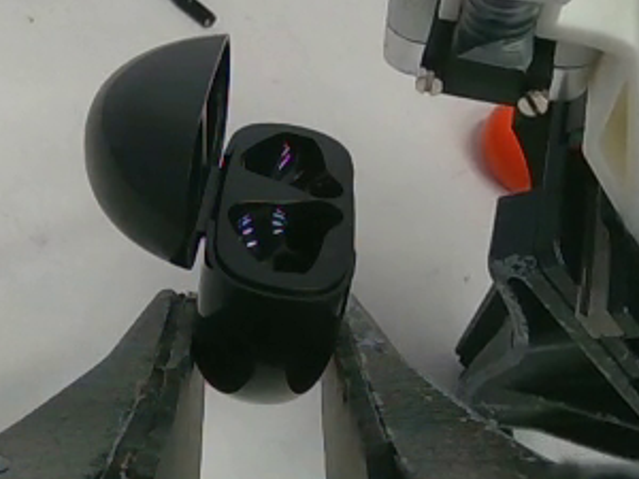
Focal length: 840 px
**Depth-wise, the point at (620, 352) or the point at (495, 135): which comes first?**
point at (620, 352)

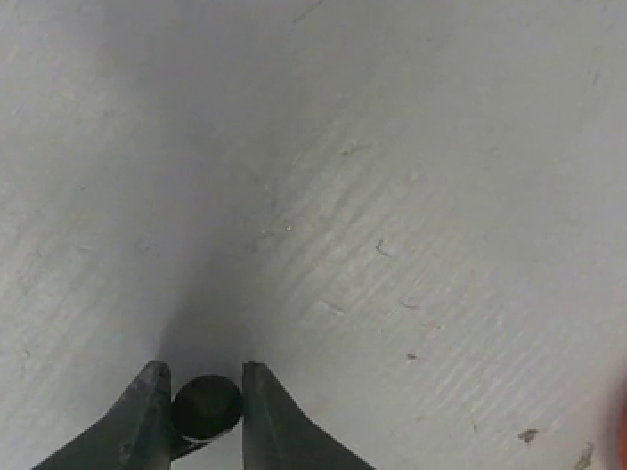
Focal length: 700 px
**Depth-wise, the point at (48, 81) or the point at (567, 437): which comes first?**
point at (48, 81)

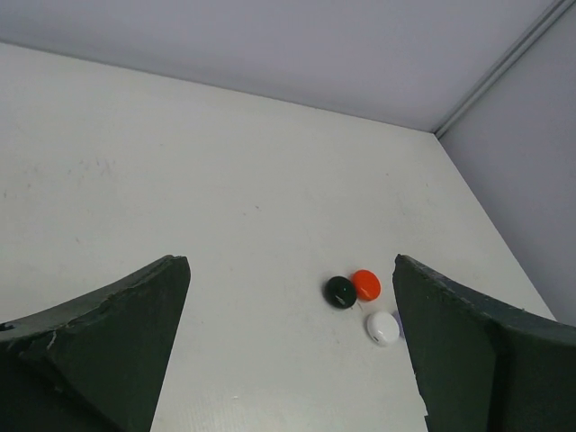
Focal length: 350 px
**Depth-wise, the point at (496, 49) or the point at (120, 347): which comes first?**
point at (120, 347)

